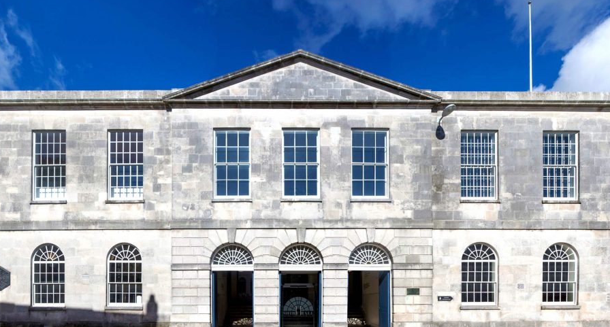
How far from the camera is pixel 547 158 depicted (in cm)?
1616

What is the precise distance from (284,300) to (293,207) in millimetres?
3969

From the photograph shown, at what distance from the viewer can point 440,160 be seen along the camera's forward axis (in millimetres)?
15969

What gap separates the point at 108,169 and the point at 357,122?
9.74 meters

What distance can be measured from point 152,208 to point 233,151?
12.4ft

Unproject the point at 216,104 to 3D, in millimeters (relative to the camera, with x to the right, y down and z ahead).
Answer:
(-3344, -2247, 15706)

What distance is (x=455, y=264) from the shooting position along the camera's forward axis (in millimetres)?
15632

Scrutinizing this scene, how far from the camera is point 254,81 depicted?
1581 cm

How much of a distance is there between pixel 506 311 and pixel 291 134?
10.6 meters

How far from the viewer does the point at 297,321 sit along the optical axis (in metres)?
16.3

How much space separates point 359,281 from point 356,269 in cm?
470

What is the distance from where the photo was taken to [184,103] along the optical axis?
15687 mm

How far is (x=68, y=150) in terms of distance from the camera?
15934mm

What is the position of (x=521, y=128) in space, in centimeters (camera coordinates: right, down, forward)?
(846, -136, 1611)

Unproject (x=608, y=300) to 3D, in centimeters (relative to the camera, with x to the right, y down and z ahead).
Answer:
(1162, 523, 1570)

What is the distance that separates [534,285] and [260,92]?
41.8 ft

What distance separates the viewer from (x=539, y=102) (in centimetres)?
1604

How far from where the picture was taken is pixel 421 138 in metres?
15.9
